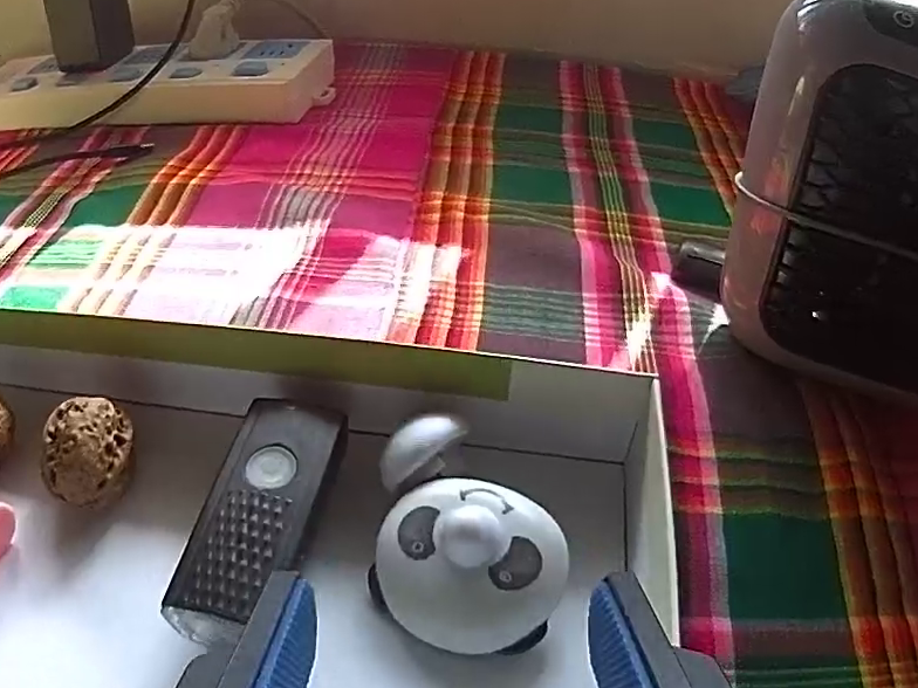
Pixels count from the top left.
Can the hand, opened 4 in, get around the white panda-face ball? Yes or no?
Yes

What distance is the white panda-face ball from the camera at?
It's roughly 6.2 in from the lens.

